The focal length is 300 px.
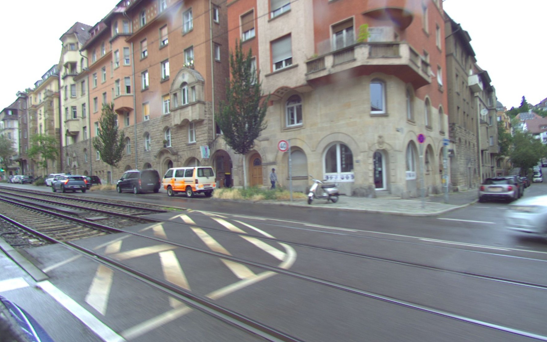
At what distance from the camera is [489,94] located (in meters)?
52.6

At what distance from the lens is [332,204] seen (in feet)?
43.8

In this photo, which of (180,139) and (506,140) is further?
(506,140)

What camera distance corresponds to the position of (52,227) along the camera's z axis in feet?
31.6

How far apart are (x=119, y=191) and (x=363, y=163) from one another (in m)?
20.5

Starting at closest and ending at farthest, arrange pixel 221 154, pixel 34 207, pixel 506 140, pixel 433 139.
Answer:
pixel 34 207
pixel 433 139
pixel 221 154
pixel 506 140

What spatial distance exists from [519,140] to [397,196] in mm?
74239

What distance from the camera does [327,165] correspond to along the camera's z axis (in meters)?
19.4

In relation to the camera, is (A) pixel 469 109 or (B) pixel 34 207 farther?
(A) pixel 469 109

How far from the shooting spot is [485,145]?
43141 millimetres

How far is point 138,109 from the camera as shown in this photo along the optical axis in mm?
33393

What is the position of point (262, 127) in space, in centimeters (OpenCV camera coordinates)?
(-66, -239, 1740)

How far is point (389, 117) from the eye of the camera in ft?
54.7

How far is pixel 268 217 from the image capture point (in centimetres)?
974

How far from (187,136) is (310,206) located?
18.0 metres

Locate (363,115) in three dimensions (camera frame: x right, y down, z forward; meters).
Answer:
(4.87, -2.92, 16.59)

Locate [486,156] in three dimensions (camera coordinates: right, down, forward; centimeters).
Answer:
(3381, -214, 4866)

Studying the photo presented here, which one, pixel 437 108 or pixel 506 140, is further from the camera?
pixel 506 140

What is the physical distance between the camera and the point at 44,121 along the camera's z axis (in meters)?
54.9

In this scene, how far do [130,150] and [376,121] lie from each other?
2844cm

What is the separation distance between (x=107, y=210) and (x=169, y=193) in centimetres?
645

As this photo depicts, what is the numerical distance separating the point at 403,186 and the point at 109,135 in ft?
88.0

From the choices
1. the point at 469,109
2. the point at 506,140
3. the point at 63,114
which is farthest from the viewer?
the point at 506,140
